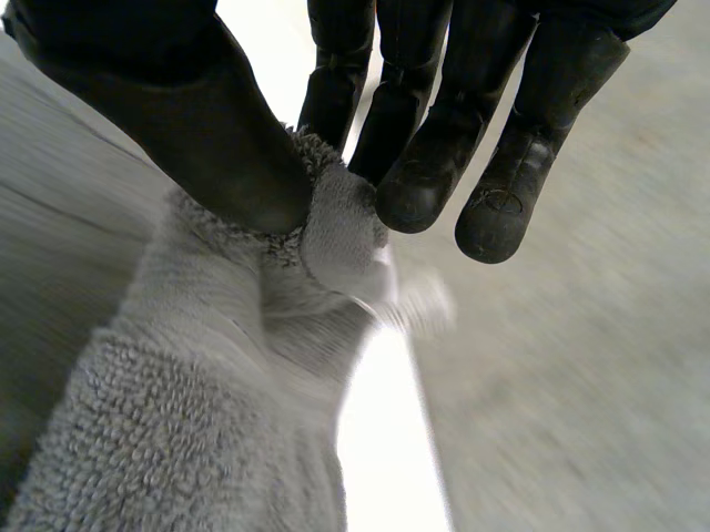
Input: is the spot at pixel x=675, y=269 further away than 1 meter from cam
Yes or no?
Output: No.
Input: is the spot at pixel x=621, y=331 further away than 0.3 meters from cam
Yes or no?
Output: Yes.
Input: is the spot at pixel x=452, y=477 further away than 0.8 meters from cam
Yes or no?
Output: No.
